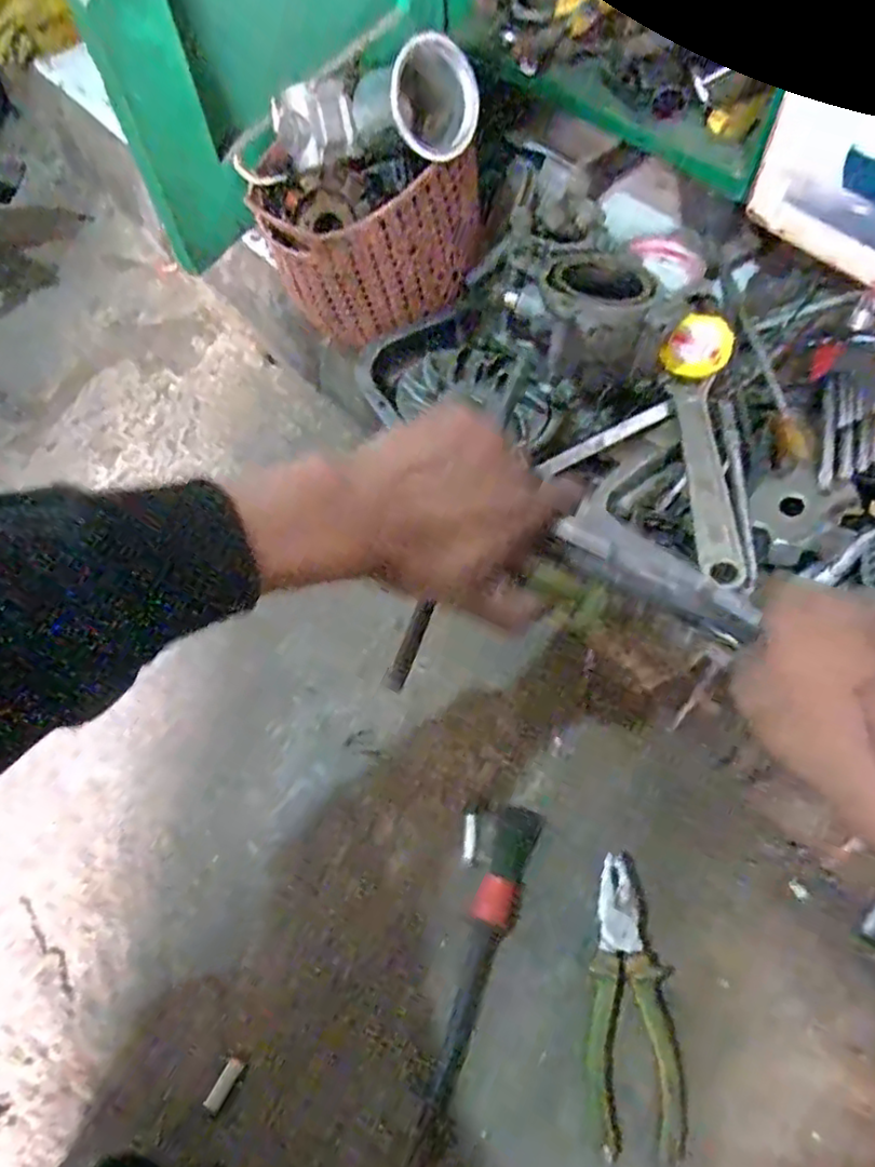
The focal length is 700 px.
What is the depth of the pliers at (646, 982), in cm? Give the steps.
Edges: (626, 852), (664, 1166)
Real size across the view ≈ 20.5 cm
Apparent size = √((664 - 626)² + (1166 - 852)²) = 316 px
Depth = focal length · real size / apparent size = 700 · 20.5 / 316 = 45.4 cm
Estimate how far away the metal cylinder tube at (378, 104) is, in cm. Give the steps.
Edges: (277, 143), (471, 64)
Real size across the view ≈ 15.0 cm
Apparent size = √((471 - 277)² + (143 - 64)²) = 209 px
Depth = focal length · real size / apparent size = 700 · 15.0 / 209 = 50.2 cm
